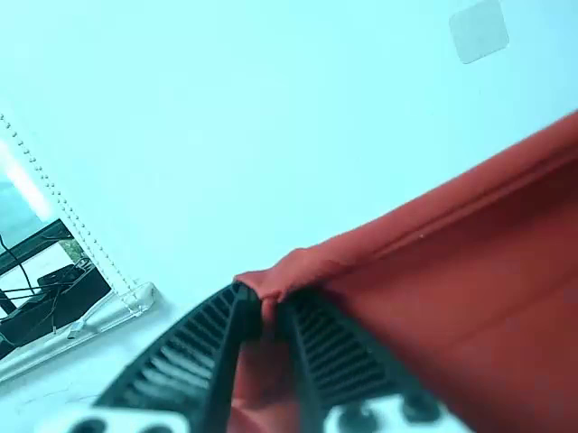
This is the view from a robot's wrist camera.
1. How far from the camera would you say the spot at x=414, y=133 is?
~22.9 in.
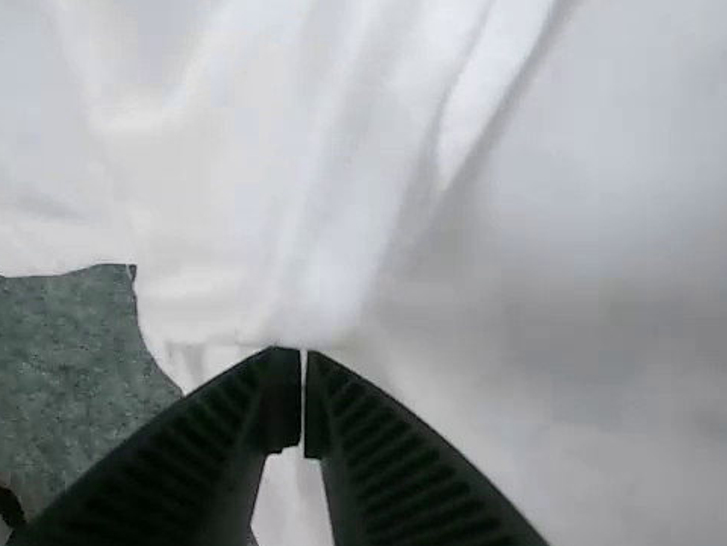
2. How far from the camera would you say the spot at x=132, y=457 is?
~3.8 in.
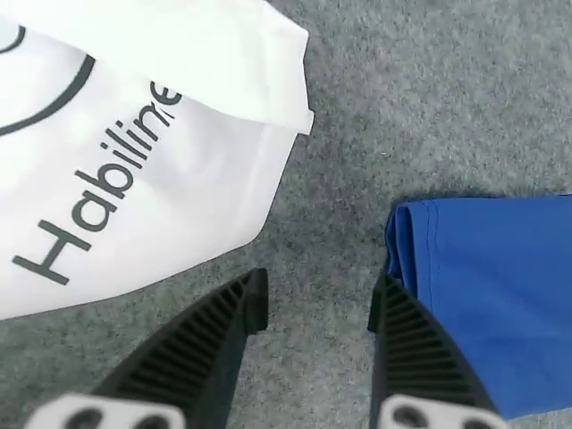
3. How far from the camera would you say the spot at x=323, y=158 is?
~8.6 in.
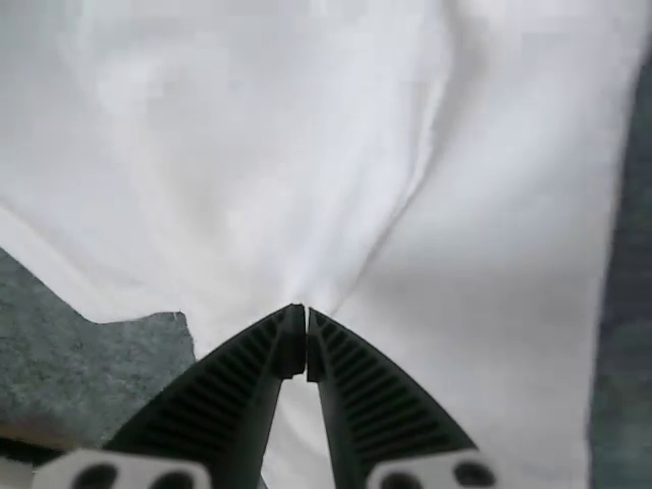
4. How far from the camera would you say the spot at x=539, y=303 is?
~6.0 in.
